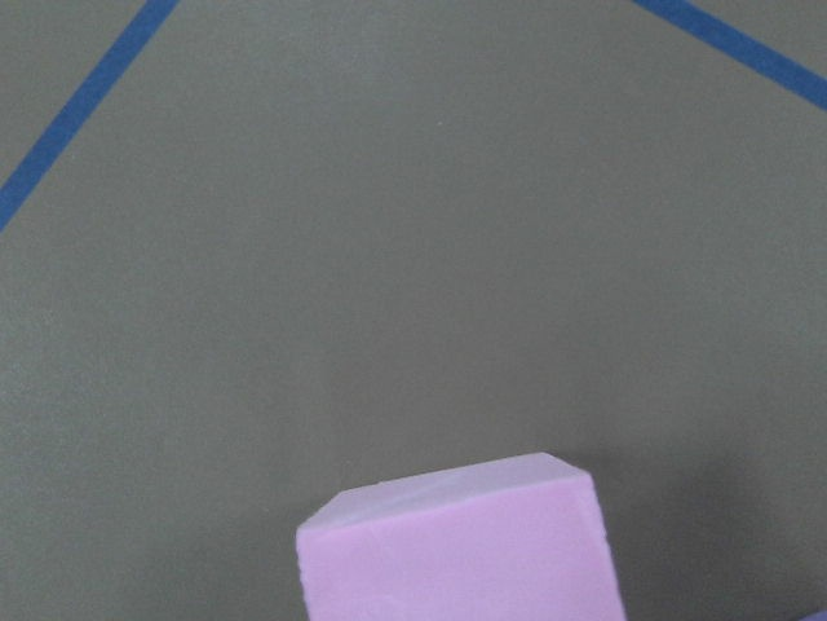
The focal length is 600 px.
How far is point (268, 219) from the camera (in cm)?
19.9
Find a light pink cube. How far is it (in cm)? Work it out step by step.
Position in the image: (498, 540)
Edge pixels: (297, 536), (605, 536)
Span in the image = 605 - 297 = 308 px
True span ~ 6.2 cm
Depth = focal length * true span / span in the image = 600 * 6.2 / 308 = 12.1 cm
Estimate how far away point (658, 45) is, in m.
0.201
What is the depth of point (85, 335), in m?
0.197
